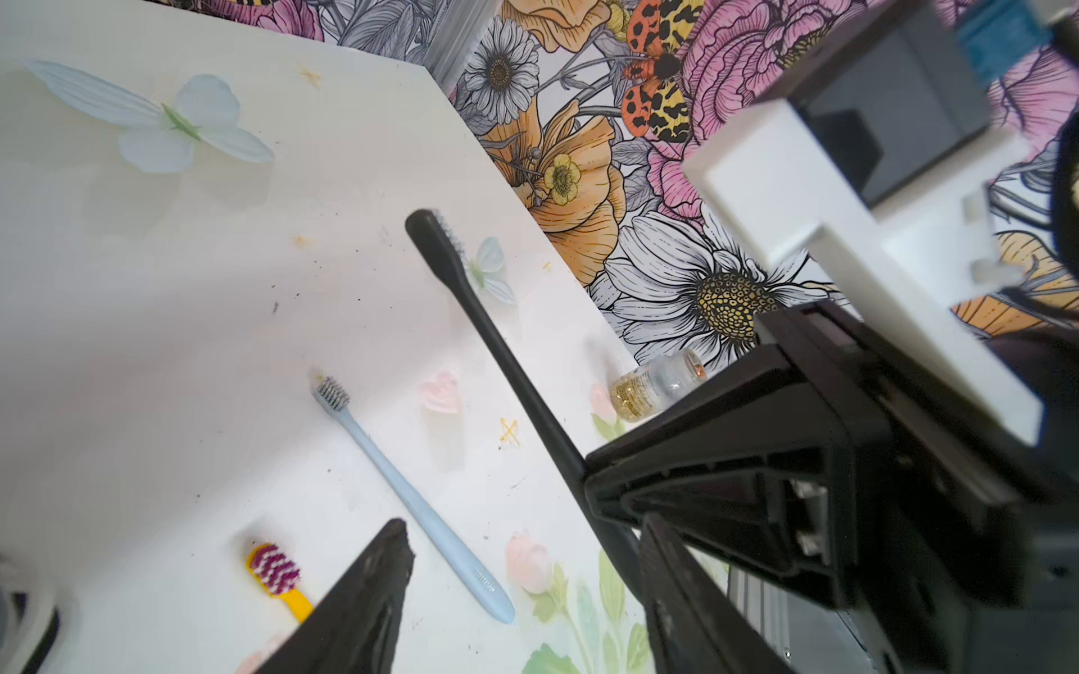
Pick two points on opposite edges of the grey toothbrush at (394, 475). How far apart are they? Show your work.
Actual size ≈ 18.8 cm
Edge pixels: (319, 381), (512, 622)
Apparent size = √((512 - 319)² + (622 - 381)²) = 309 px
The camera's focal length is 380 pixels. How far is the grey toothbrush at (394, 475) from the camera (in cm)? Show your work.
Depth = focal length × actual size / apparent size = 380 × 18.8 / 309 = 23.1 cm
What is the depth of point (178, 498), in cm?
17.6
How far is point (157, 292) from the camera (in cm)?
20.9
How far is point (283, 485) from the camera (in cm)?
20.4
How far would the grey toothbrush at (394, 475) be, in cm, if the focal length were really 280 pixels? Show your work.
Depth = focal length × actual size / apparent size = 280 × 18.8 / 309 = 17.0 cm
